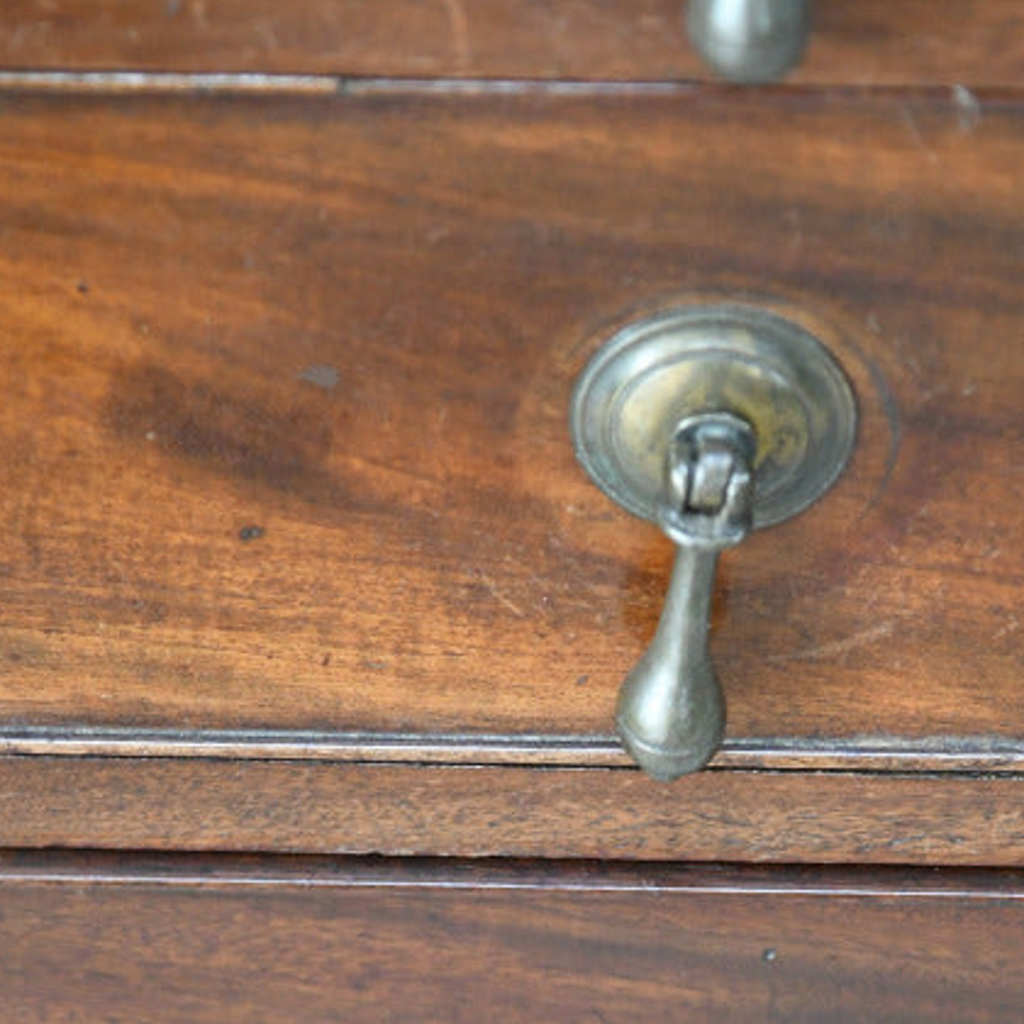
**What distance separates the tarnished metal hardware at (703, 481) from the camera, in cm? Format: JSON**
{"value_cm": 45.2}

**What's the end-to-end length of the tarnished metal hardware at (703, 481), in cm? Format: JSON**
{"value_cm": 5.9}

